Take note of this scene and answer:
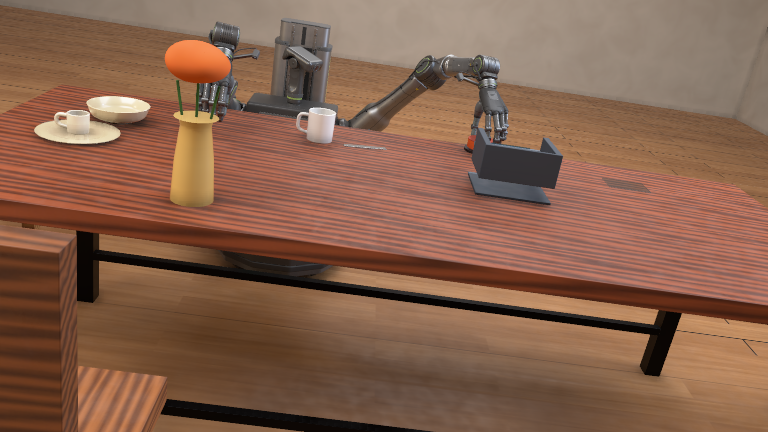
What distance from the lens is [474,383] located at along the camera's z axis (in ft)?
8.207

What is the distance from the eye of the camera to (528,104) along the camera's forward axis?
7298 mm

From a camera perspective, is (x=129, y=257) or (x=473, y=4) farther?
(x=473, y=4)

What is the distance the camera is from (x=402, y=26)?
26.234 ft

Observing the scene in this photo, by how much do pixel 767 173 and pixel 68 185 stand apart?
237.95 inches

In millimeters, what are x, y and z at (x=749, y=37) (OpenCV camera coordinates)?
(4168, -2035, 8063)

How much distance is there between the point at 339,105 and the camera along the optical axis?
19.679ft

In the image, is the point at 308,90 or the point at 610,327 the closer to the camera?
the point at 610,327

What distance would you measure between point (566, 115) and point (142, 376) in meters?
6.249

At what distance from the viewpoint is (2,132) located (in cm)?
188.7

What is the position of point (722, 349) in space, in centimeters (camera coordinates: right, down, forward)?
(144.6, 57.0, 302.1)

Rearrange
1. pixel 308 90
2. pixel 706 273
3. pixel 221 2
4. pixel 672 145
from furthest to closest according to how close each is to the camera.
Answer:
pixel 221 2 → pixel 672 145 → pixel 308 90 → pixel 706 273

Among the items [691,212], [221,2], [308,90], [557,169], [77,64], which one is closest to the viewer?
[557,169]

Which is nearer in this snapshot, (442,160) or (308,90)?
(442,160)

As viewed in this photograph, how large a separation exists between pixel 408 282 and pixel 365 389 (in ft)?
2.774

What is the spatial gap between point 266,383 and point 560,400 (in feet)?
3.362

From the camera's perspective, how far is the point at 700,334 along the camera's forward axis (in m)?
3.119

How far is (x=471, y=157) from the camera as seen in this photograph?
7.742 feet

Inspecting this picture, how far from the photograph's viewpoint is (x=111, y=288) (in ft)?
8.907

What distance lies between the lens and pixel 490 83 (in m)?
2.406

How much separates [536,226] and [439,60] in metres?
1.025

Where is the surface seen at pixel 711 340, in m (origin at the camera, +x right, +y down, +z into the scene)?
(1.428, 0.543, 3.082)

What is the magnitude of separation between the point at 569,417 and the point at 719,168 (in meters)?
4.377
